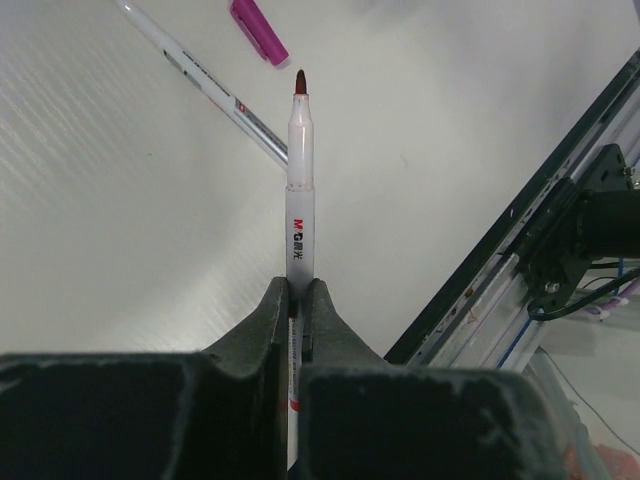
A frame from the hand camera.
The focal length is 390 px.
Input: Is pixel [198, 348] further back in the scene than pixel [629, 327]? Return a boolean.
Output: False
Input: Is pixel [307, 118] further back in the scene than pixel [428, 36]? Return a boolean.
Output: False
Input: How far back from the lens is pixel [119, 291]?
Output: 19.2 centimetres
